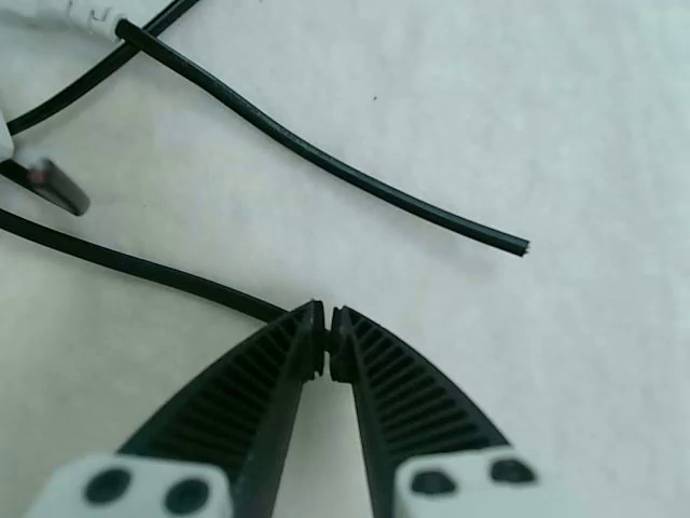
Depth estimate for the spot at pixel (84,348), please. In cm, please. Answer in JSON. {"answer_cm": 13.7}
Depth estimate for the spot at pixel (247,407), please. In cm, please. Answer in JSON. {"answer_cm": 9.4}
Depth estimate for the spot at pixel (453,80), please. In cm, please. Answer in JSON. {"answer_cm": 13.6}
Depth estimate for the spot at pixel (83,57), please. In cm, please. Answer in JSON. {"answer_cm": 14.6}
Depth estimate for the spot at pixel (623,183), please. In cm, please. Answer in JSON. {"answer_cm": 13.0}
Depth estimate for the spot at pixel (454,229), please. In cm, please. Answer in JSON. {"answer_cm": 13.1}
